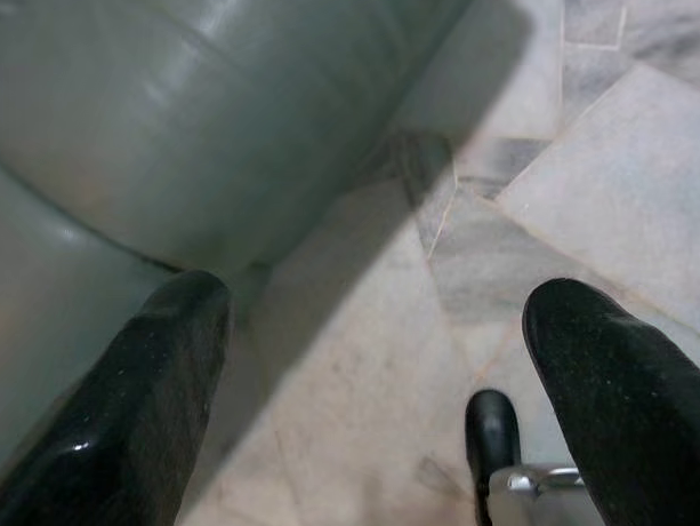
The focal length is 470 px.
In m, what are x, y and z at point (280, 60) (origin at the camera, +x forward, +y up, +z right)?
(0.332, 0.145, -0.050)

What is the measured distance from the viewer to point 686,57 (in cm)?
66.7

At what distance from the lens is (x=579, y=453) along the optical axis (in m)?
0.080

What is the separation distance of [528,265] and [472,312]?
0.105 m

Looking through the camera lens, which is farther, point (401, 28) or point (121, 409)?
point (401, 28)

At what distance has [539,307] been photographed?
97 millimetres

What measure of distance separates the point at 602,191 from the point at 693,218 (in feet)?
0.400

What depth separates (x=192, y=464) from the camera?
0.085m

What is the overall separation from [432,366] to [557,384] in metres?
0.607

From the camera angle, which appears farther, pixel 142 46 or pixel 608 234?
pixel 608 234

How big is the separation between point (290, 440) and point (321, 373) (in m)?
0.114

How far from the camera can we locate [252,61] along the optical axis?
32.5cm

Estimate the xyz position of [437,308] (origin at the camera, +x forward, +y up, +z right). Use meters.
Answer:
(0.685, -0.067, 0.129)

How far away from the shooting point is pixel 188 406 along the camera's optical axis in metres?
0.076

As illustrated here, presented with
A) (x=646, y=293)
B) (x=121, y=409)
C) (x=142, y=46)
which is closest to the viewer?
(x=121, y=409)

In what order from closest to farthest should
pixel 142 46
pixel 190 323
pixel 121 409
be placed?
pixel 121 409 < pixel 190 323 < pixel 142 46

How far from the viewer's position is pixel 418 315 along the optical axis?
0.690 metres

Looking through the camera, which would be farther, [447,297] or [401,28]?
[447,297]

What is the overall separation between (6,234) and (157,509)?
35.7cm

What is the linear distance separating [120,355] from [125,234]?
30.0 cm

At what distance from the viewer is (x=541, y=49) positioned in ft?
2.327

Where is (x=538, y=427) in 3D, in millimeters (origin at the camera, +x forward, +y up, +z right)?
(636, -226, 259)

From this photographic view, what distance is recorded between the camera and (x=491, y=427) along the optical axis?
2.021ft
